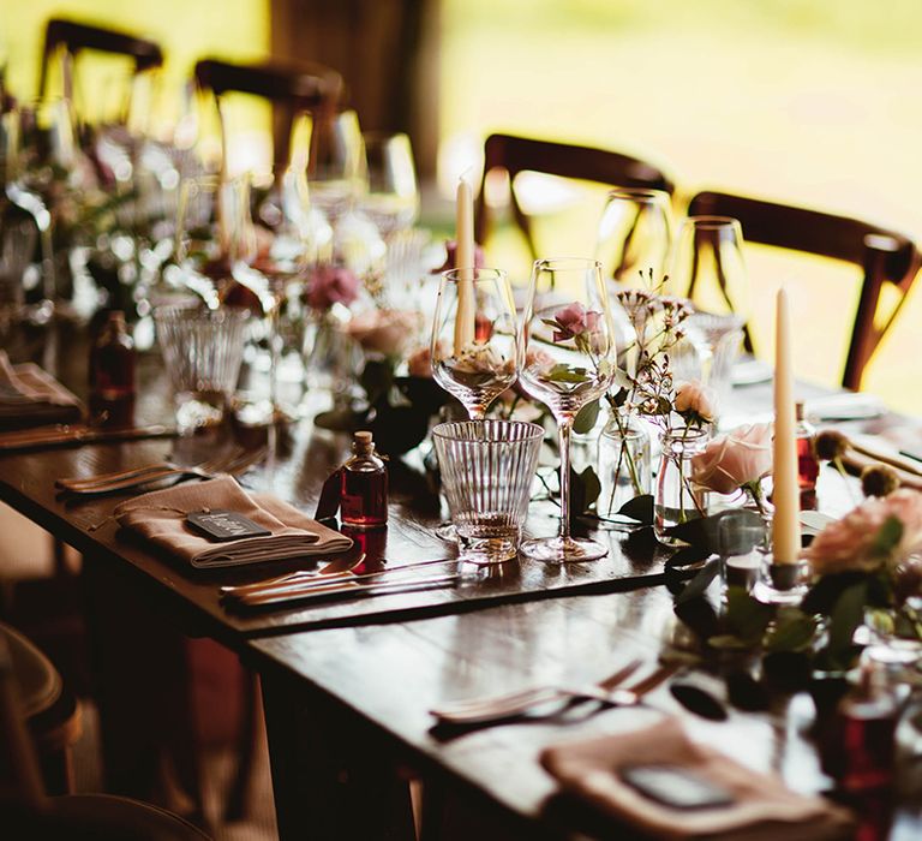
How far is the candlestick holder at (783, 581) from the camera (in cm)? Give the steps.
Edge pixels: (752, 589), (808, 589)
True span ~ 4.4 cm
Span in the image = 808 - 752 = 56 px
Focal length ~ 3150 px
Distance = focal length * true span / span in the image = 3150 * 4.4 / 56 = 247.5 cm
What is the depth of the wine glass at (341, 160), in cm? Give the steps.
Edge pixels: (333, 118), (340, 215)
True span ~ 11.6 cm
Span in the image = sqrt((340 - 333)**2 + (215 - 118)**2) = 97 px
Distance = focal length * true span / span in the image = 3150 * 11.6 / 97 = 376.7 cm
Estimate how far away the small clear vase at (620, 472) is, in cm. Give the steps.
Edge pixels: (624, 407), (623, 523)
True span ~ 10.0 cm
Span in the image = sqrt((624 - 623)**2 + (523 - 407)**2) = 116 px
Distance = focal length * true span / span in the image = 3150 * 10.0 / 116 = 271.6 cm
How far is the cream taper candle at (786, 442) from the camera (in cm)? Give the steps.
Edge pixels: (786, 290), (786, 564)
True span ~ 21.3 cm
Span in the image = 564 - 290 = 274 px
Distance = focal length * true span / span in the image = 3150 * 21.3 / 274 = 244.9 cm
